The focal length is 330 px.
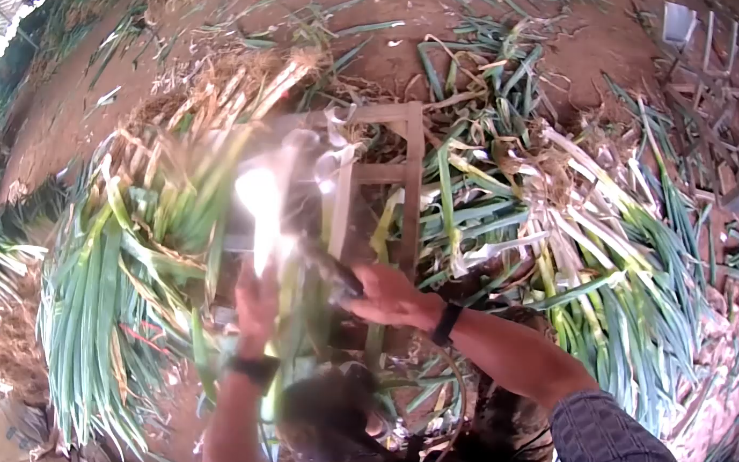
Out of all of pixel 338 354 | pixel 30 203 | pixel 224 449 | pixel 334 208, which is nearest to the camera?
pixel 224 449

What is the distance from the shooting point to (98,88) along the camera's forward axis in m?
1.633

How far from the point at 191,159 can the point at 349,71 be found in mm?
750

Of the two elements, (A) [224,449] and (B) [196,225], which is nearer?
(A) [224,449]

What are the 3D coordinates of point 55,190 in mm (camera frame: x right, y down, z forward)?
(-1908, -209, 1324)

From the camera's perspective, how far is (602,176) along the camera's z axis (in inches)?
29.94

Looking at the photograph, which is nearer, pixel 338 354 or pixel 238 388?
pixel 238 388

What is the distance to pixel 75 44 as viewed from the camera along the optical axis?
197.4 cm

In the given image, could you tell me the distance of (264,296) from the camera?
0.454 m

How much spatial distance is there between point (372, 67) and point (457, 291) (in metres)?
0.856

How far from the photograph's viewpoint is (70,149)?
147.0 cm

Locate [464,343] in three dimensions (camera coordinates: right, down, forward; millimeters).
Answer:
(126, 144, 393)

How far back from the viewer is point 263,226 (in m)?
0.457

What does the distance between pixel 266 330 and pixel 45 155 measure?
2.579 metres

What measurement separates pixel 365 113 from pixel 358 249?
12.20 inches

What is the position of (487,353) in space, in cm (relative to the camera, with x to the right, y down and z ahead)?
(15.3, 15.4, 37.8)

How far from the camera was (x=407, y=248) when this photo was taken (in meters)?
0.621

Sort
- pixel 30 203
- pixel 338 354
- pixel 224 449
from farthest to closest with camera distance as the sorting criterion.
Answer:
pixel 30 203 → pixel 338 354 → pixel 224 449

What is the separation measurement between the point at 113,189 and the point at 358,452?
729 millimetres

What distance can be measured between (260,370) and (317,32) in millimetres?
1375

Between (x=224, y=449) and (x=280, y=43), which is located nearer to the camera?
(x=224, y=449)

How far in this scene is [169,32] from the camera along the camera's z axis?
1.583m

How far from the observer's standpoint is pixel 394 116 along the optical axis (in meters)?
0.692
